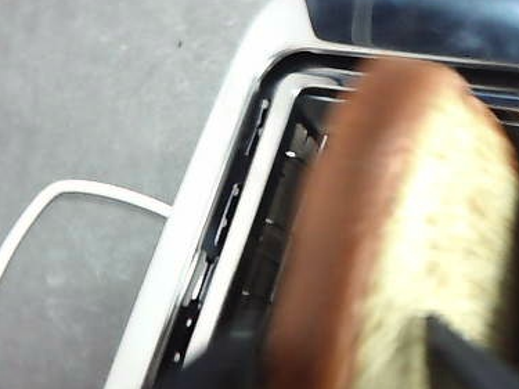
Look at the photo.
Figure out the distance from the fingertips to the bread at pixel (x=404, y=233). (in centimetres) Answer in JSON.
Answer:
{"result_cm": 2.7}
